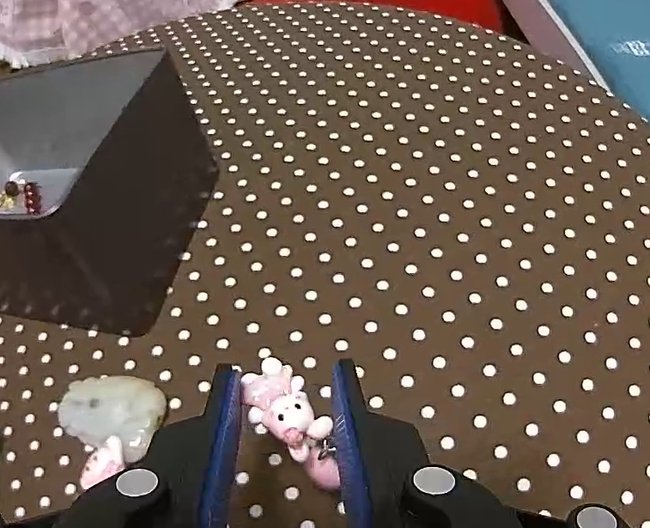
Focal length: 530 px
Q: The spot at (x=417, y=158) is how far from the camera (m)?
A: 0.229 m
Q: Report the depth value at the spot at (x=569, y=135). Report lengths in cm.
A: 22.1 cm
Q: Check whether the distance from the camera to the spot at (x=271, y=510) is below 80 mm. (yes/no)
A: no
